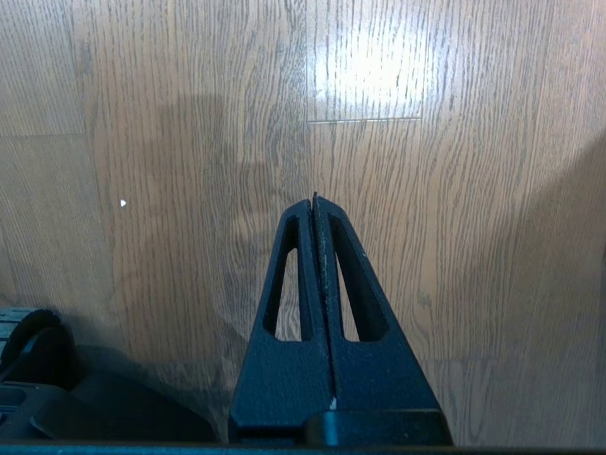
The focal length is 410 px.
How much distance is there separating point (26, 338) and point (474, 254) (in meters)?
0.55

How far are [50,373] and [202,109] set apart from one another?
36.5 cm

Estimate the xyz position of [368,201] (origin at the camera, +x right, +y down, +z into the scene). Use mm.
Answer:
(77, -32, 491)

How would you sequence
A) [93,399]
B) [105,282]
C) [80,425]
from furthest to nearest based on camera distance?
[105,282] → [93,399] → [80,425]

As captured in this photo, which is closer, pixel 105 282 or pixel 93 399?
pixel 93 399

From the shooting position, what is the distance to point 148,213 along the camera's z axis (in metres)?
0.48

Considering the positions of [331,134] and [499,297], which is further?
[499,297]

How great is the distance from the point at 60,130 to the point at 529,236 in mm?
583

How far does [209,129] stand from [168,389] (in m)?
0.37

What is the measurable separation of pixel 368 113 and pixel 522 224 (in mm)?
239

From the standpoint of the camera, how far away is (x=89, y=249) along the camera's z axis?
0.49m

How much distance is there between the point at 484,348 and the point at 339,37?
443 millimetres

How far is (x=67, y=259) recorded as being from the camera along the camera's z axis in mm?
496

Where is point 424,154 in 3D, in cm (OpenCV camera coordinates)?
(13.9, -8.5, 47.8)

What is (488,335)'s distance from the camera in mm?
557

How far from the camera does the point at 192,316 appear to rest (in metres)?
0.53

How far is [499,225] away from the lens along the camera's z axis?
0.51m

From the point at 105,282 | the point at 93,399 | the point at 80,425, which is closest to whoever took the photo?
the point at 80,425

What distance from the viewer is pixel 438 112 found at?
465mm

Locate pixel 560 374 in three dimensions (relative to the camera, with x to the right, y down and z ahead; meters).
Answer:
(0.362, 0.207, 0.584)

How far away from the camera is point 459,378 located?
576mm

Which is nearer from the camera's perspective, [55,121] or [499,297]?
[55,121]

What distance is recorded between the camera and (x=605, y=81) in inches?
18.39
